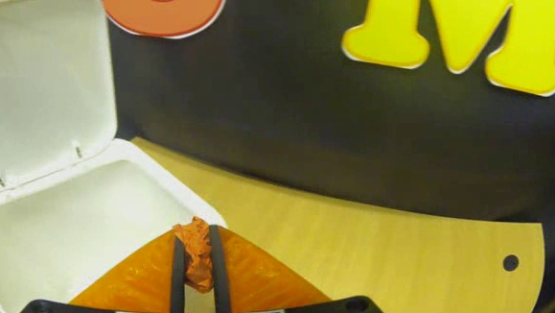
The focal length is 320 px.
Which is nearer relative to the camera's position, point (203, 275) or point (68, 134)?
point (203, 275)

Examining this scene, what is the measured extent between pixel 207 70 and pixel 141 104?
20.0cm

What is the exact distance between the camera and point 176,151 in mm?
694

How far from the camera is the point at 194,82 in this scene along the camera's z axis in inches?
20.02

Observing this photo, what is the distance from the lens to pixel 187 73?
1.642 feet

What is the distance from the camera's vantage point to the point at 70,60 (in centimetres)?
20.4

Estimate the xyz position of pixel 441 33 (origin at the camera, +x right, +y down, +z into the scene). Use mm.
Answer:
(237, -167, 349)

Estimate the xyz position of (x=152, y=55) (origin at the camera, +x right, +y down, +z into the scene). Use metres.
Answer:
(-0.221, -0.204, 0.492)

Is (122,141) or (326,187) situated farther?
(326,187)

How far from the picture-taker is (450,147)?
1.494ft

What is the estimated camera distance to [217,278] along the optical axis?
0.104m

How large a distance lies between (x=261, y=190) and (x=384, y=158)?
10.55 inches

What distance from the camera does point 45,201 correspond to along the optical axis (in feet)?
0.849

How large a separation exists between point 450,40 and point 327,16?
18.3cm

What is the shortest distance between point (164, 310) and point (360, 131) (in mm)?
446

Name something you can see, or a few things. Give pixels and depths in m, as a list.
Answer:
- open bin (43, 238): 0.283 m
- crumpled orange paper (193, 254): 0.127 m

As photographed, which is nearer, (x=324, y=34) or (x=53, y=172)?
(x=53, y=172)

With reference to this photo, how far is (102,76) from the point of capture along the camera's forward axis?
0.243 m
